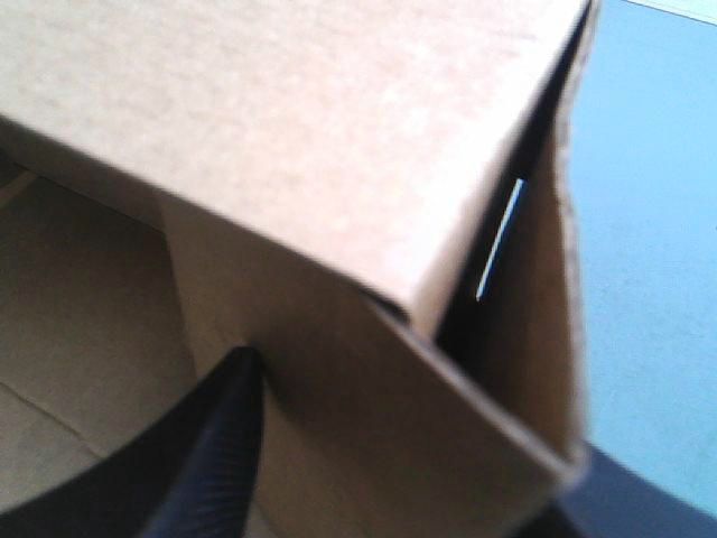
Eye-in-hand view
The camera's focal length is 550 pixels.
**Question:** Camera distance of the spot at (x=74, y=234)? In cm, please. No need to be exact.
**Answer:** 30 cm

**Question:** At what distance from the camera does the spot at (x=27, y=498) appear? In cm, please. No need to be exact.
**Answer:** 22 cm

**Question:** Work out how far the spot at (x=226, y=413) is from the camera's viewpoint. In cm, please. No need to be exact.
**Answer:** 9 cm

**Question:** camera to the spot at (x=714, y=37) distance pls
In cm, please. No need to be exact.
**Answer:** 43 cm

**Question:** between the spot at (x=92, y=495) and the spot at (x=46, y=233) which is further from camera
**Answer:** the spot at (x=46, y=233)

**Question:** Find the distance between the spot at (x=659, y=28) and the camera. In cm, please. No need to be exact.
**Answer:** 43 cm

